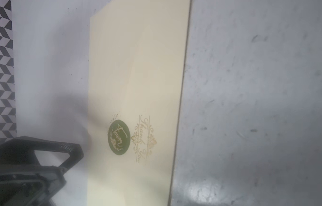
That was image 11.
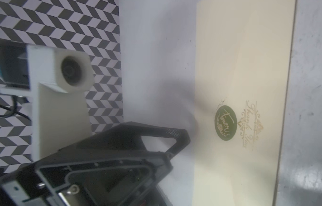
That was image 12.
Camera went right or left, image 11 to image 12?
left

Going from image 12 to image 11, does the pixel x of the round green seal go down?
yes

